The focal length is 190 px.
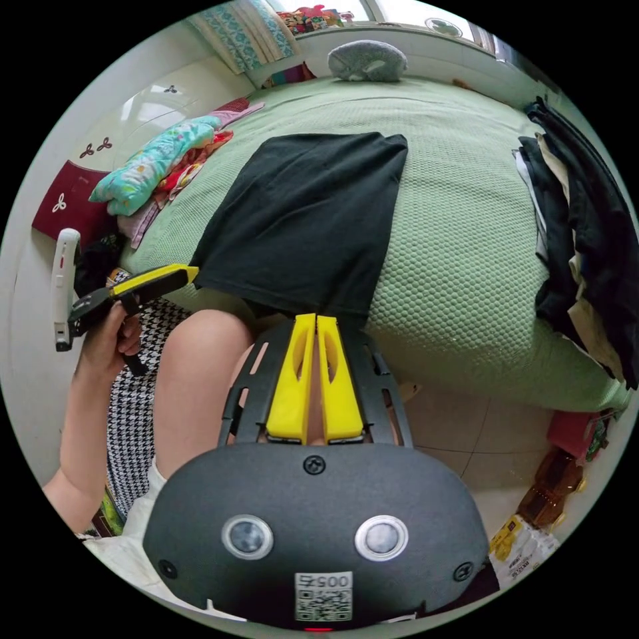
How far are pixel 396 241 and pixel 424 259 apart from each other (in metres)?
0.037

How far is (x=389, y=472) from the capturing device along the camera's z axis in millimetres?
42

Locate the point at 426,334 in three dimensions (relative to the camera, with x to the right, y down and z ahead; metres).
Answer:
(0.112, 0.012, 0.178)

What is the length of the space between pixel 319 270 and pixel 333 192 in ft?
0.388

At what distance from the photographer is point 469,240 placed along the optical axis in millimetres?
162

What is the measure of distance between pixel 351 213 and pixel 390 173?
0.100 meters

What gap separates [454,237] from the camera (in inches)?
6.63

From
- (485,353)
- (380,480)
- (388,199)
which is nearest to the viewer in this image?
(380,480)

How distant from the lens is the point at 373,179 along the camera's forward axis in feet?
0.674

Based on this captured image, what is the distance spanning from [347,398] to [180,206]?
0.617 meters

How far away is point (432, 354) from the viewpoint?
0.603ft

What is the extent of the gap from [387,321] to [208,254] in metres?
0.288

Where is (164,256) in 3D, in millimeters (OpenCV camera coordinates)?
(-382, -161, 338)

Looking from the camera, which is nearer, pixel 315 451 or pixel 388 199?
pixel 315 451

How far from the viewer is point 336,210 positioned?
8.06 inches

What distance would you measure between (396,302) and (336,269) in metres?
0.072

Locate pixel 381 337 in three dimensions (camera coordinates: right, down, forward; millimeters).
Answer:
(66, 15, 200)

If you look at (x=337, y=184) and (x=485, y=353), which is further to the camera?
(x=337, y=184)

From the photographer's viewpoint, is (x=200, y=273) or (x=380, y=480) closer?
(x=380, y=480)

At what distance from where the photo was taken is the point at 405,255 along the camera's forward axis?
7.23 inches

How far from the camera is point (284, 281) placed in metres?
0.213

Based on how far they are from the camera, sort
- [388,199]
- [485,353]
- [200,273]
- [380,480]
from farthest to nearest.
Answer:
[200,273], [388,199], [485,353], [380,480]

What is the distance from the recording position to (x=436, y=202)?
0.185m
